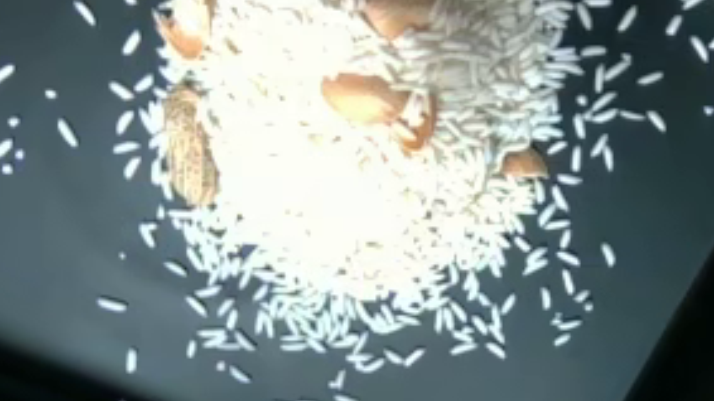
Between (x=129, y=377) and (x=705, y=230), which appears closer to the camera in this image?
(x=705, y=230)

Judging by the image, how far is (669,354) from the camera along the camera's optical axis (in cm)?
20.4

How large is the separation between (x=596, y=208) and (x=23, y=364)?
15.0 centimetres

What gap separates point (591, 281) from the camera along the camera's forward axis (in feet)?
0.671

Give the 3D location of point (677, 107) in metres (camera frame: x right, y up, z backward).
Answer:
(0.078, 0.023, -0.191)

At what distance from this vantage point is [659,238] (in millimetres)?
200

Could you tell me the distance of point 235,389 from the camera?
8.79 inches

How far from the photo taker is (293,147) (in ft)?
0.653

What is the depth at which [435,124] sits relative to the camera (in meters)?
0.190

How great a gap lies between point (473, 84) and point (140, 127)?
79 mm

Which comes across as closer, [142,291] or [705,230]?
[705,230]

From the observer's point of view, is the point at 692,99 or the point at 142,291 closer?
the point at 692,99

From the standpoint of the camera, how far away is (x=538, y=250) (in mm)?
204

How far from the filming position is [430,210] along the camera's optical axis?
0.199 metres

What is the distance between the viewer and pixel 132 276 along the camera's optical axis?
0.714 feet

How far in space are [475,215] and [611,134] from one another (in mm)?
39

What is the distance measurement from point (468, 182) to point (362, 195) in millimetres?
25

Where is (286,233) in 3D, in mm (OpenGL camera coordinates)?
(-16, -8, -207)

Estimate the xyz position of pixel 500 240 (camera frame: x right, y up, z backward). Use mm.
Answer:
(36, -10, -204)

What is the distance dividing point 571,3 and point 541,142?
33 millimetres

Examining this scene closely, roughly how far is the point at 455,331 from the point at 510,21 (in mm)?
80
